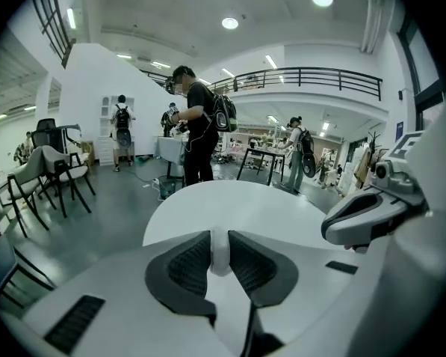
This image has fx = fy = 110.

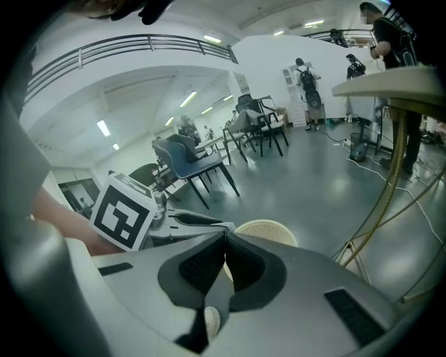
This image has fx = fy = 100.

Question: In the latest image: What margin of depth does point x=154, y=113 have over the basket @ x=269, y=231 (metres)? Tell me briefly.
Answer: 2.99 m.

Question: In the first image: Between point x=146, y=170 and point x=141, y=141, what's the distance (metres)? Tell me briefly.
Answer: Best guess: 1.64 m.

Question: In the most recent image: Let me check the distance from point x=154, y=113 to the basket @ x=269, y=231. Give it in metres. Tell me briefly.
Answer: Around 5.23 m.

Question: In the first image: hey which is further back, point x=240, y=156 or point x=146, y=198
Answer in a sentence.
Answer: It would be point x=240, y=156.

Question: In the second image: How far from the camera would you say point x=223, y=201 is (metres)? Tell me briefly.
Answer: About 1.13 m.

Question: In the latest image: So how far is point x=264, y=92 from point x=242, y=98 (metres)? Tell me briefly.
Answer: About 2.07 m, straight-line.

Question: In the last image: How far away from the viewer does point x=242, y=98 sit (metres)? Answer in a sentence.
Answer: I'd estimate 1.96 m.

